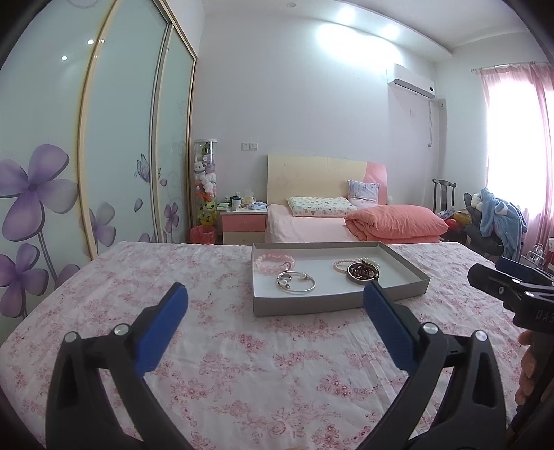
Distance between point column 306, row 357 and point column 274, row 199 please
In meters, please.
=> About 2.148 meters.
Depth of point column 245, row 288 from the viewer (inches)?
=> About 14.2 inches.
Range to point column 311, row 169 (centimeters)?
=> About 228.6 centimeters.
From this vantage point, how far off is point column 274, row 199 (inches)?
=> About 91.3 inches.
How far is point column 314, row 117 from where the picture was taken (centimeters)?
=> About 219.0 centimeters.
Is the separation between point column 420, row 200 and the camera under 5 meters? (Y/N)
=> Y.
